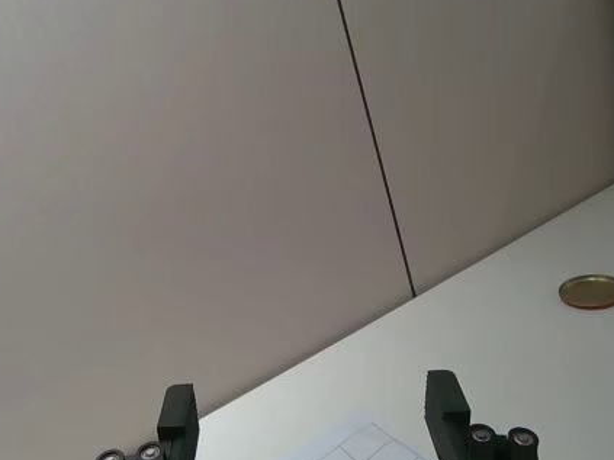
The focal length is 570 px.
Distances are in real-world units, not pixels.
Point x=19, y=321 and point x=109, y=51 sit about 9.5 in from each other.
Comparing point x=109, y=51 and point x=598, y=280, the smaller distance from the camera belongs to point x=109, y=51.
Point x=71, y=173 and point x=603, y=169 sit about 29.0 in from each other.
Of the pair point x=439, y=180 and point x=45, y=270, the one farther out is point x=439, y=180.
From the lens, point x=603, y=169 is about 33.5 in away.
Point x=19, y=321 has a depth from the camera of 18.6 in.
